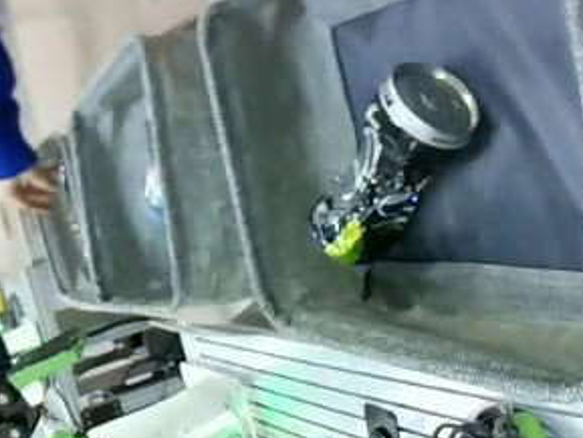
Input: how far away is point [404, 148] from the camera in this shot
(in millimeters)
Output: Roughly 389 millimeters.
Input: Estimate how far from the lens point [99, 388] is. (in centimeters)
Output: That's 259.6 centimeters.
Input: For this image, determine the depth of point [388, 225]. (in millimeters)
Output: Somewhere near 450 millimeters.
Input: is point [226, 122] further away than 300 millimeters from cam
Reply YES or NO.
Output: YES
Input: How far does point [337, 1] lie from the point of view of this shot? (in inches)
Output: Point [337, 1] sits about 18.0 inches away.
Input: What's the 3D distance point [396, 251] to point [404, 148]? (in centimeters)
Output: 11.1 centimeters or so.
